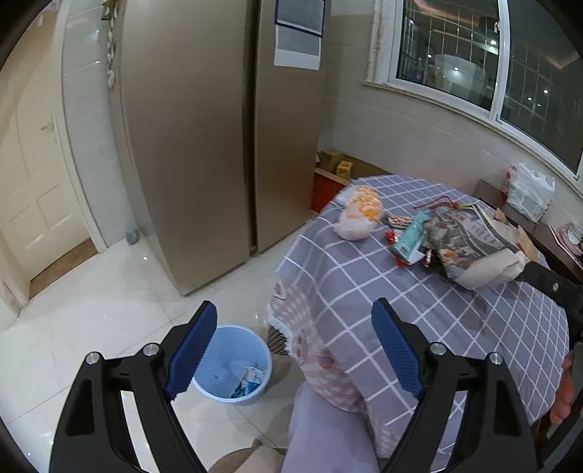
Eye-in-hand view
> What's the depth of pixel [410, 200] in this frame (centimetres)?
39.5 cm
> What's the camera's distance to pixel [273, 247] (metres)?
1.307 m
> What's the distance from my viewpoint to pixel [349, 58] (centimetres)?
109.2 cm
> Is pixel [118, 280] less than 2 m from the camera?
yes
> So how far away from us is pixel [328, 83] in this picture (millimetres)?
1299 mm
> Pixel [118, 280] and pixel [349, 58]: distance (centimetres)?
195.0 cm
